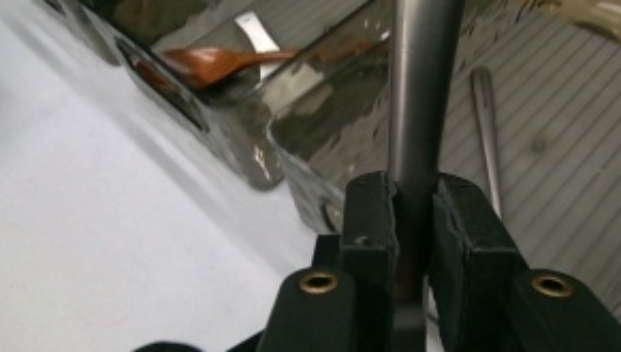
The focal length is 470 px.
Prompt: The spot at (5, 312) is how far from the camera? (Unit: mm) A rough figure will do. Say it as you would aloud.
Response: Two hundred sixty-seven millimetres.

Prompt: Okay, the spot at (590, 62) versus the spot at (244, 304): which one's closer to the camera?
Response: The spot at (244, 304).

Prompt: I want to know how far the spot at (404, 45) is from the camera. (Unit: mm) A rough figure will do. Say it as you would aloud.
Response: Seventy-eight millimetres.

Prompt: whats closer to the camera the spot at (374, 242) or the spot at (235, 133)
Response: The spot at (374, 242).

Prompt: What's the distance from my viewpoint to the spot at (261, 248)? (Unit: mm) A rough figure will do. Say it as you would aloud.
Response: Two hundred fifty-eight millimetres.

